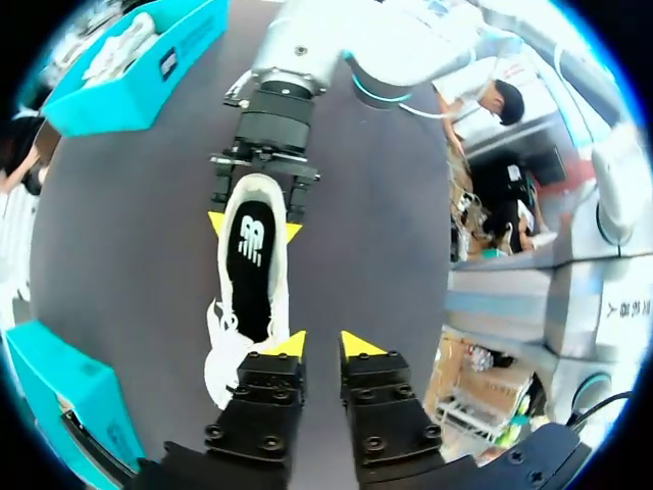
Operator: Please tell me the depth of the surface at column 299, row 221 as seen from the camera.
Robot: 10.1 inches
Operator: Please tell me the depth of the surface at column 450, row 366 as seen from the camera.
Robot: 57.2 inches
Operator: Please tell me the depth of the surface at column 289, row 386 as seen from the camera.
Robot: 2.9 inches
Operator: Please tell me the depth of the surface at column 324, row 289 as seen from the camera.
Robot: 12.8 inches
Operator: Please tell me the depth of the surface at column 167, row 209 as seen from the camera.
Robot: 9.9 inches
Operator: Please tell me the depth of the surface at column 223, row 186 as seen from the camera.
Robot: 8.8 inches
